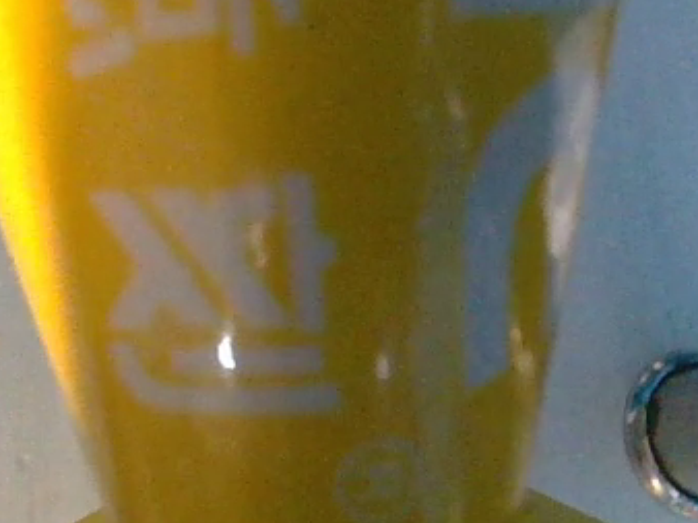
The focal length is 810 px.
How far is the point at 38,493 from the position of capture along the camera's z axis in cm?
12.4

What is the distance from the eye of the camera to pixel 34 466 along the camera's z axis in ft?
0.408

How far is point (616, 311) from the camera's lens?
15.7 cm

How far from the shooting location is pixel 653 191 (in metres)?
0.165

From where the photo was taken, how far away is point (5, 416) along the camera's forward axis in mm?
124

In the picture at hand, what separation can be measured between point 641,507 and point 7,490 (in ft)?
0.361

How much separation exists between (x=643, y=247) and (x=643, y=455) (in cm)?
4.0

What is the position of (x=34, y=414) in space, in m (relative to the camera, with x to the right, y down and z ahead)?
(-0.049, 0.023, 0.126)

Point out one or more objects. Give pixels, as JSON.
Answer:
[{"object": "long yellow plastic spaghetti pack", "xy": [298, 122]}]

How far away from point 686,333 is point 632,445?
0.025 metres

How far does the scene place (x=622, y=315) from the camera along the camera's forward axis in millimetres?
157

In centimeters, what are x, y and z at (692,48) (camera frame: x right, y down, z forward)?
(7.5, -4.7, 17.4)

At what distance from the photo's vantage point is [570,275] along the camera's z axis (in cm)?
15.6

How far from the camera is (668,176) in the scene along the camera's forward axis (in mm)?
166
